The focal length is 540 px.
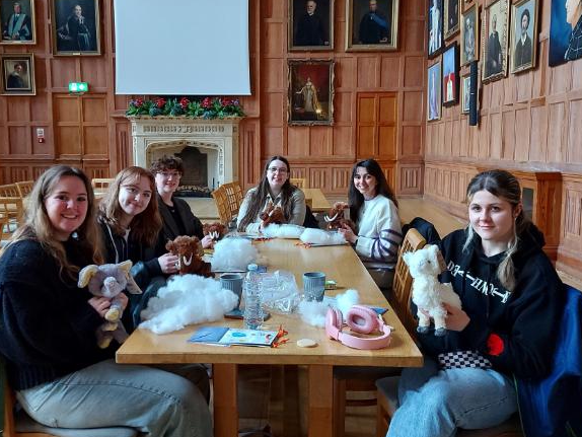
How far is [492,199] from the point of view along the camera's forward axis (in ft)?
5.96

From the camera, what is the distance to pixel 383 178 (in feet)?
11.7

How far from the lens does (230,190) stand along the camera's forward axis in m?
6.35

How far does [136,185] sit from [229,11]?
8.67m

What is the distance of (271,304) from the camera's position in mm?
1956

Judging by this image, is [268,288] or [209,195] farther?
[209,195]

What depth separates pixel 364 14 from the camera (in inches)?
408

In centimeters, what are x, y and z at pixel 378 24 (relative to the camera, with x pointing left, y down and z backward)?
(-169, -374, -1040)

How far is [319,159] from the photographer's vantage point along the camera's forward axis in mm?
10774

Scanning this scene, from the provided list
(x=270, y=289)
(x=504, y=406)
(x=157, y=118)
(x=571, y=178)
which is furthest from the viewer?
(x=157, y=118)

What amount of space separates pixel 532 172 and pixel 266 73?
6.30 m

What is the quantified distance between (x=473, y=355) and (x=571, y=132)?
449 cm

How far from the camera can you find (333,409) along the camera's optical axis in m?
1.94

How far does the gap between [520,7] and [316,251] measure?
496 centimetres

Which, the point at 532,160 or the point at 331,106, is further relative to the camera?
the point at 331,106

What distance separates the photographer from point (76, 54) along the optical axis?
10367 millimetres

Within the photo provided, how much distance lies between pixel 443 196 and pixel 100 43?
7.15 meters

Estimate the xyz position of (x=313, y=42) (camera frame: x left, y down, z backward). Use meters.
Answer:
(-0.44, -3.43, -10.40)

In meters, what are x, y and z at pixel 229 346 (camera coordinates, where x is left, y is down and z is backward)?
(0.18, 0.37, -1.57)

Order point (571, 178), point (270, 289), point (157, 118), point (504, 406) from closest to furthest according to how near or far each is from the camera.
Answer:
point (504, 406) → point (270, 289) → point (571, 178) → point (157, 118)

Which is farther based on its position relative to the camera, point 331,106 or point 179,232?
point 331,106

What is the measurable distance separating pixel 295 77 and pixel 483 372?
943 cm

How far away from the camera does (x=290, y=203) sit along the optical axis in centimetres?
408
